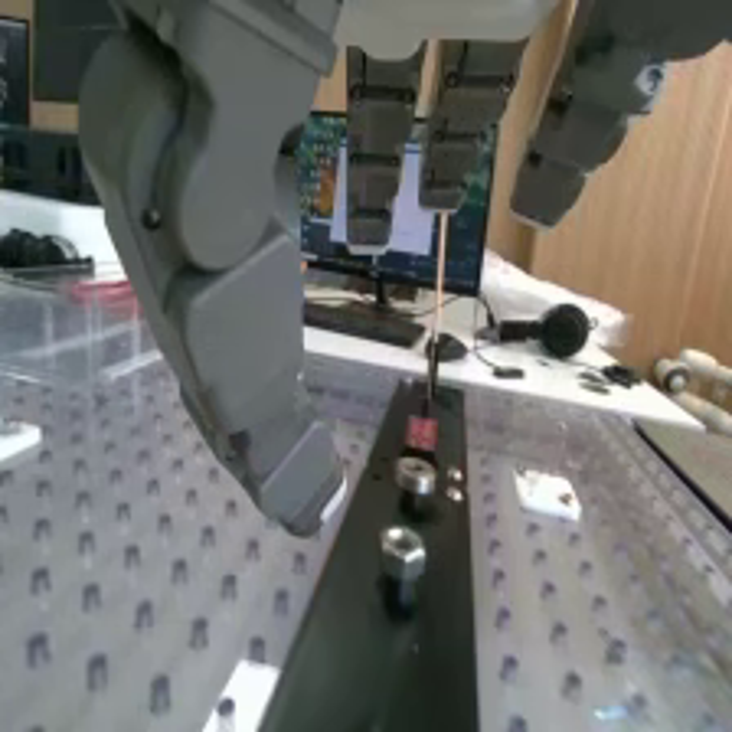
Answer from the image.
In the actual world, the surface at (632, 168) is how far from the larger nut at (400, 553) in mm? Roughly 2641 mm
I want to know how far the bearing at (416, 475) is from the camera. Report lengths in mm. Roughly 256 mm
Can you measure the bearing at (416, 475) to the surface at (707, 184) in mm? Roughly 2754 mm
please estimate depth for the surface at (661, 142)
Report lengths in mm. Roughly 2275 mm
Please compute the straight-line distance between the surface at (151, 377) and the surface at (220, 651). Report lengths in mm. Roughly 290 mm
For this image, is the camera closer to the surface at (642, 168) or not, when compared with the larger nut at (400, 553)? No
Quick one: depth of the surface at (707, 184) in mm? Roughly 2285 mm
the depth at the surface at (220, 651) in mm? Roughly 169 mm
